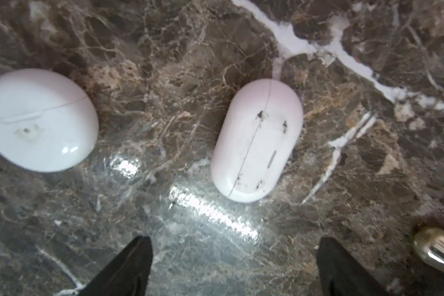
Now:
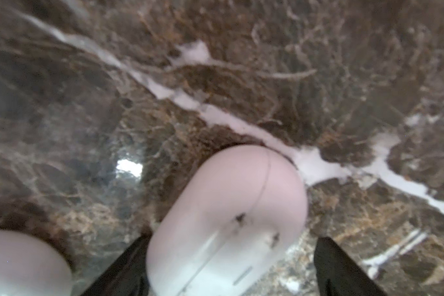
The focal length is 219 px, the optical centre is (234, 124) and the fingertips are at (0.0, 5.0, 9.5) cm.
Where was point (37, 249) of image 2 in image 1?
[79, 91]
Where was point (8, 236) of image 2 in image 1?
[58, 76]
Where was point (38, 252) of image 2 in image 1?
[79, 93]
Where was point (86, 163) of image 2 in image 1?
[125, 20]
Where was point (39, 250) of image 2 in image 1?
[80, 92]
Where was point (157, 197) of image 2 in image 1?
[172, 58]
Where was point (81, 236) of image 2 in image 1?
[110, 92]
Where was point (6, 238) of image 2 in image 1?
[57, 77]
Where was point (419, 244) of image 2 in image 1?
[371, 128]
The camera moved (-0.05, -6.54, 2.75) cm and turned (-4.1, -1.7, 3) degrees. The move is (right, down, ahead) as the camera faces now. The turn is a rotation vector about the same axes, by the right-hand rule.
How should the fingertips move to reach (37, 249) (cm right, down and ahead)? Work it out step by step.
Match in image 1: (79, 91)
Lens distortion: small
With the camera's turn undone = (79, 91) rotated by (4.1, 1.7, -3) degrees = (85, 84)
Shift in y = 84 − 249 = -165 px
Pixels from centre = 84 − 124 = -40 px
Depth = (focal length × move down − pixels from centre × move ahead) ÷ shift = (219 × (-6.54) − (-40) × 2.75) ÷ (-165) = (-1432.26 − (-110)) ÷ (-165) = -1322.26 ÷ (-165) = 8.0 cm
Right of the camera ≈ -7.2 cm
Down from the camera ≈ 4.3 cm
Offset = (right, down, depth) − fingertips = (-7.2, 4.3, 8.0) − (0.0, 5.0, 9.5) = (-7.2, -0.7, -1.5) cm
Between the fingers? no
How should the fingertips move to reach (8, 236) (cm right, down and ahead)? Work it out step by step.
Match in image 1: (58, 76)
Lens distortion: small
With the camera's turn undone = (58, 76) rotated by (4.1, 1.7, -3) degrees = (63, 70)
Shift in y = 70 − 236 = -166 px
Pixels from centre = 70 − 124 = -54 px
Depth = (focal length × move down − pixels from centre × move ahead) ÷ shift = (219 × (-6.54) − (-54) × 2.75) ÷ (-166) = (-1432.26 − (-148.5)) ÷ (-166) = -1283.76 ÷ (-166) = 7.7 cm
Right of the camera ≈ -8.0 cm
Down from the camera ≈ 3.7 cm
Offset = (right, down, depth) − fingertips = (-8.0, 3.7, 7.7) − (0.0, 5.0, 9.5) = (-8.0, -1.3, -1.8) cm
Between the fingers? no
